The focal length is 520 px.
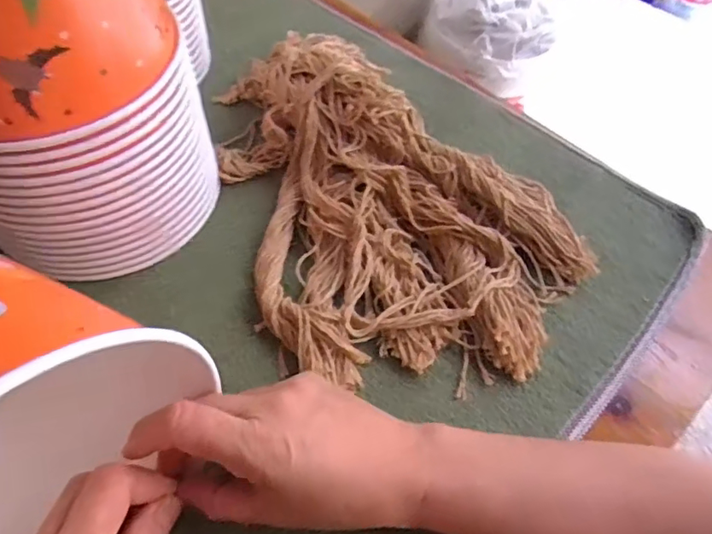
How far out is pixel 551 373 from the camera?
0.335 meters

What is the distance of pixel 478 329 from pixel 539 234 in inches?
3.33

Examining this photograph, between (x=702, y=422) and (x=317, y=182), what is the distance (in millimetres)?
1035

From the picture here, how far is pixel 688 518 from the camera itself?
26.1 centimetres

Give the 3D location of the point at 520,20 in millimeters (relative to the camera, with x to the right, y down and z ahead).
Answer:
(349, -525, 1107)

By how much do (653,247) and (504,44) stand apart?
83.0cm

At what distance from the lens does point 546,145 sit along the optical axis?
0.458m

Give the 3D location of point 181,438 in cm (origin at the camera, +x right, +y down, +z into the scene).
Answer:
(-7.6, 7.4, 22.6)

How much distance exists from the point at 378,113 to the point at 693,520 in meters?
0.309

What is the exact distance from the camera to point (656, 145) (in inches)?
57.23

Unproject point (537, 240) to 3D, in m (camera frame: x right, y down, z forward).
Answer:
(0.128, -0.019, 0.368)

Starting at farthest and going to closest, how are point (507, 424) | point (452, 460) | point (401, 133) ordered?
point (401, 133), point (507, 424), point (452, 460)

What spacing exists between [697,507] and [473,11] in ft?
3.373

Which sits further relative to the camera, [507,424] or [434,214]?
[434,214]

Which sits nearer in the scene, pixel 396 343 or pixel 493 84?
pixel 396 343

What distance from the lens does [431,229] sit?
14.70 inches

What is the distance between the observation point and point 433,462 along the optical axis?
0.844 ft

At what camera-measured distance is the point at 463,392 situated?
326 mm

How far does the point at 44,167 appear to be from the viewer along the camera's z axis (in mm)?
292

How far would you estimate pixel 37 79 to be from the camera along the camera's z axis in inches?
9.74

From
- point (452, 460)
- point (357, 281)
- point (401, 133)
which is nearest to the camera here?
point (452, 460)

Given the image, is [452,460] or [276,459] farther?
[452,460]

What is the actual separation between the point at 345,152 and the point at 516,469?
0.806 ft
